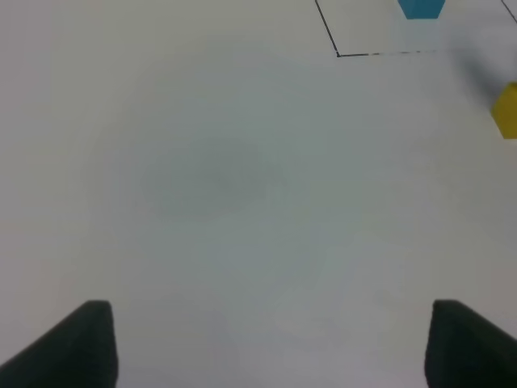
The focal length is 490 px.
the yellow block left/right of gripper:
Right
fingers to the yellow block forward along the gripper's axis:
360mm
